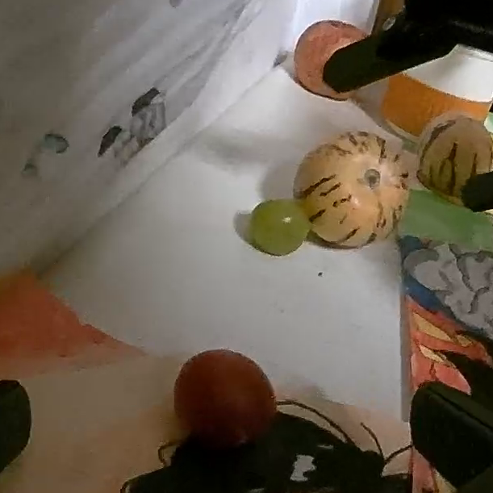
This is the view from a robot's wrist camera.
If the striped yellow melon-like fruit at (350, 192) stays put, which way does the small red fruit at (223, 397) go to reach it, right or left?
Right.

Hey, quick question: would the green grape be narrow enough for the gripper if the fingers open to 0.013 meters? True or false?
False.

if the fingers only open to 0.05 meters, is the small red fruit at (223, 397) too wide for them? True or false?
False.

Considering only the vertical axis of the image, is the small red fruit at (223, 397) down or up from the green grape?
Down.

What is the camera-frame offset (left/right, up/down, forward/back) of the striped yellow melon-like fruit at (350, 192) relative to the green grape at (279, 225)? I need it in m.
Right: 0.030 meters / up: 0.014 meters / back: 0.004 meters.

